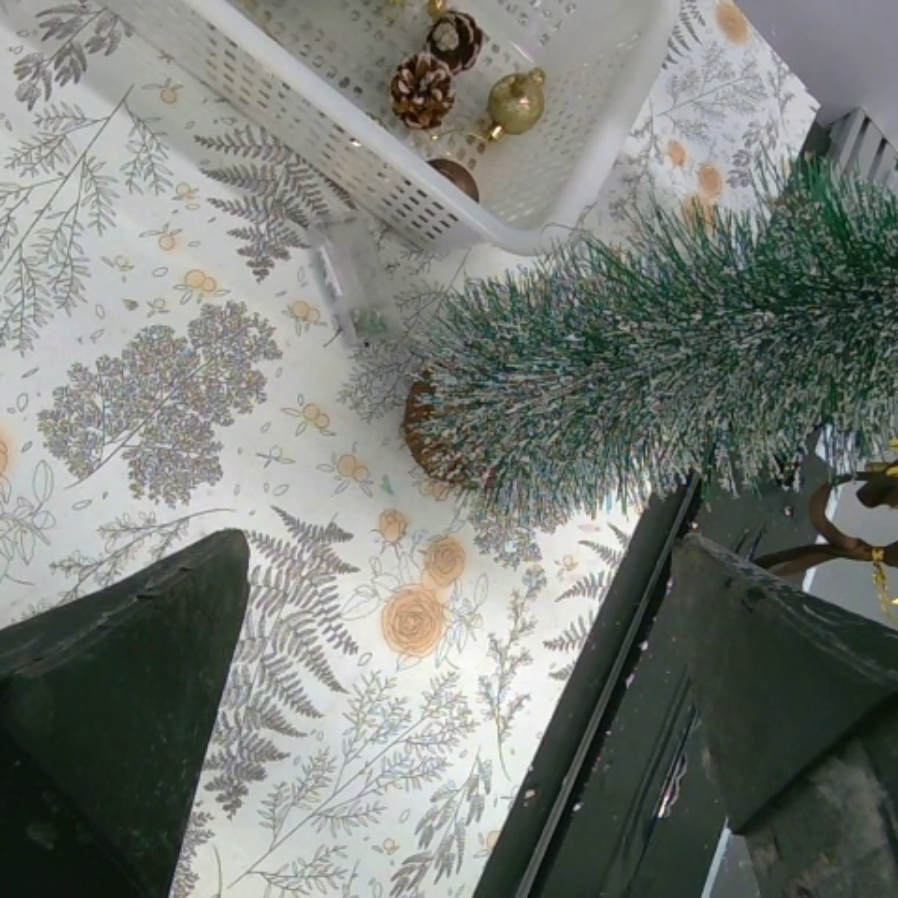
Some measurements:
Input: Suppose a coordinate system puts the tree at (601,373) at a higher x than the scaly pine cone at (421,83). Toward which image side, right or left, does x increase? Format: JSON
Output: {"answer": "right"}
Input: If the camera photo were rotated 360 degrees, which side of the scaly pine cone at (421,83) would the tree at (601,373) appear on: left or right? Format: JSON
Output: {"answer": "right"}
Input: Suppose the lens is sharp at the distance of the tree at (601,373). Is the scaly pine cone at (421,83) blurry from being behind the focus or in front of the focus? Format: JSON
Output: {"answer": "behind the focus"}
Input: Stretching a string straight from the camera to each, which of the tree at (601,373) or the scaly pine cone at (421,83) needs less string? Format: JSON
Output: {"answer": "the tree"}
